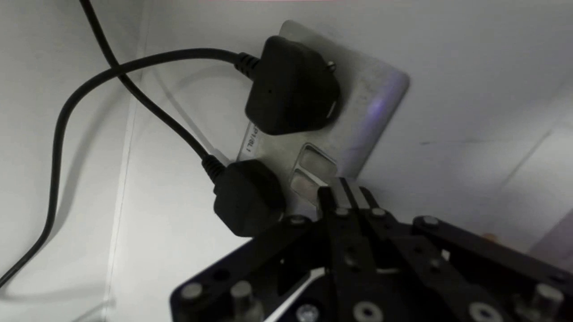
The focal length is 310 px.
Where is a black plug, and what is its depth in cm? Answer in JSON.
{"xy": [249, 199], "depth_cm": 19.3}
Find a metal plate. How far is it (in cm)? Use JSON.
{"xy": [373, 82], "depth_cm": 15.4}
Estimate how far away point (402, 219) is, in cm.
15.4
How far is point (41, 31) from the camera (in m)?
0.238
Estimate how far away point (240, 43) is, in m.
0.212
